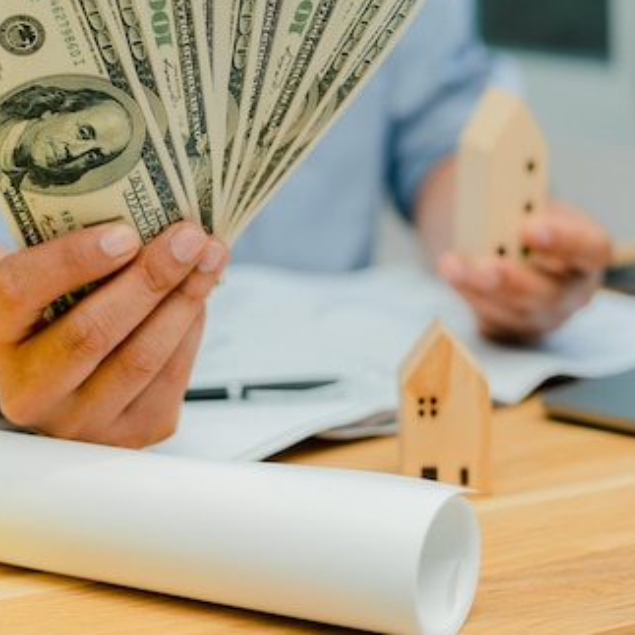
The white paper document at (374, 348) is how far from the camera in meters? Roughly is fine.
Approx. 1.4 m
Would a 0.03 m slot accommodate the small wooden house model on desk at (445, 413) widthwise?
No
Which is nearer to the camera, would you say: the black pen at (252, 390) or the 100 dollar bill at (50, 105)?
The 100 dollar bill
